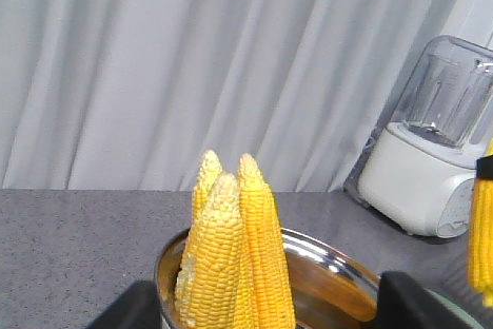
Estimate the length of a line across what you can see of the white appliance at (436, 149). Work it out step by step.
True span ≈ 36.7 cm
Opposite edges: (402, 227), (482, 47)
Apparent span = √((482 - 402)² + (227 - 47)²) = 197 px
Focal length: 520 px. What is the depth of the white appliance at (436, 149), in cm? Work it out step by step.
Distance from the camera = focal length · true span / apparent span = 520 · 36.7 / 197 = 96.9 cm
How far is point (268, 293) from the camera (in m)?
0.480
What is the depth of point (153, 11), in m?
0.682
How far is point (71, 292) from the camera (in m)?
0.568
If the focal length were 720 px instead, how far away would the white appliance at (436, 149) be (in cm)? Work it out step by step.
Distance from the camera = focal length · true span / apparent span = 720 · 36.7 / 197 = 134.1 cm
